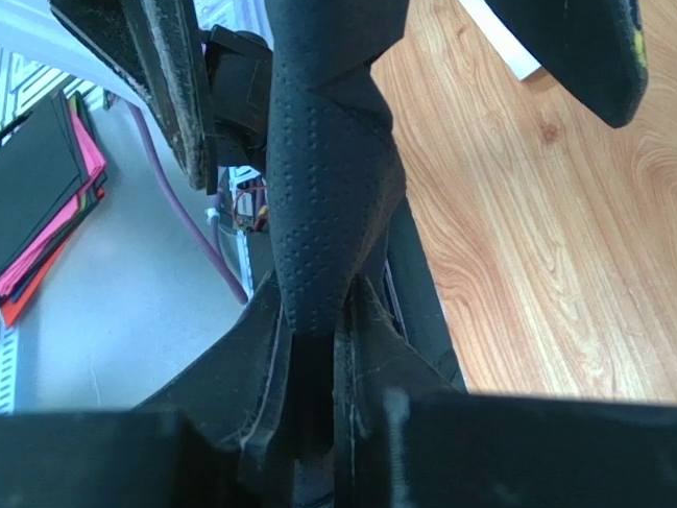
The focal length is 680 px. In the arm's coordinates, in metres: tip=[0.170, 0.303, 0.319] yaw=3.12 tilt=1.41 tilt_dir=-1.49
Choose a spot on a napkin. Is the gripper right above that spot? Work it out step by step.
Napkin: at (328, 148)
Where the gripper would land: (623, 458)
Gap right in the picture ≈ 0.032 m (measured in the arm's xy plane; from this camera angle, the point appears left of the landing spot)
Gap up in the picture ≈ 0.002 m
Picture right, in the arm's axes = (cos(yaw), sin(yaw)) = (cos(3.12), sin(3.12)) = (-1.000, 0.022)
Picture up, in the arm's axes = (-sin(yaw), cos(yaw)) = (-0.022, -1.000)
Move = gap right · picture right + gap up · picture up = 0.032 · (-1.000, 0.022) + 0.002 · (-0.022, -1.000) = (-0.032, -0.001) m
Goal = tip + move = (0.170, 0.303) + (-0.032, -0.001) = (0.138, 0.302) m
Distance to move = √((-0.032)² + (-0.001)²) = 0.032 m
Lined up (within 0.02 m)? 0.032 ≥ 0.02, so no
